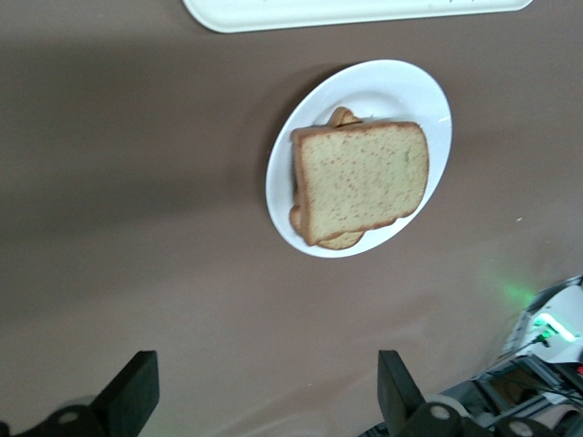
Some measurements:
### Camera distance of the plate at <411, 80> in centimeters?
36.1 centimeters from the camera.

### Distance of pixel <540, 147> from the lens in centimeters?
Around 54.9 centimeters.

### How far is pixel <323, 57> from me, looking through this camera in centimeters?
34.4 centimeters.

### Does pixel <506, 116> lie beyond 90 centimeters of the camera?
No.

